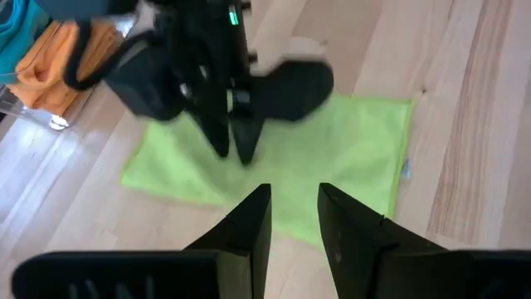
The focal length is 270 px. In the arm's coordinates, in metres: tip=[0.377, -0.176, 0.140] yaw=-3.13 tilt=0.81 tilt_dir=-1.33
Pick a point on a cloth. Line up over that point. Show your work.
Cloth: pixel (340, 149)
Where the gripper would land: (317, 241)
Error right in the image: about 0.029 m
Error up in the image: about 0.086 m
Image right, in the arm's axes = (cos(yaw), sin(yaw)) = (cos(-3.13), sin(-3.13)) = (-1.000, -0.012)
Image up, in the arm's axes = (-sin(yaw), cos(yaw)) = (0.012, -1.000)
Move = error right * image right + error up * image up = 0.029 * (-1.000, -0.012) + 0.086 * (0.012, -1.000) = (-0.028, -0.086) m
New position = tip + move = (0.377, -0.176) + (-0.028, -0.086) = (0.349, -0.262) m
Distance to move = sqrt((-0.028)^2 + (-0.086)^2) = 0.090 m
Already lined up (within 0.02 m)? 0.090 >= 0.02, so no
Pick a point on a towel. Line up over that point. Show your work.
Towel: pixel (21, 30)
Where the gripper would land: (317, 241)
Error right in the image: about -0.338 m
Error up in the image: about 0.247 m
Image right, in the arm's axes = (cos(yaw), sin(yaw)) = (cos(-3.13), sin(-3.13)) = (-1.000, -0.012)
Image up, in the arm's axes = (-sin(yaw), cos(yaw)) = (0.012, -1.000)
Move = error right * image right + error up * image up = -0.338 * (-1.000, -0.012) + 0.247 * (0.012, -1.000) = (0.341, -0.243) m
New position = tip + move = (0.377, -0.176) + (0.341, -0.243) = (0.718, -0.419) m
Distance to move = sqrt(0.341^2 + (-0.243)^2) = 0.419 m
Already lined up (within 0.02 m)? 0.419 >= 0.02, so no
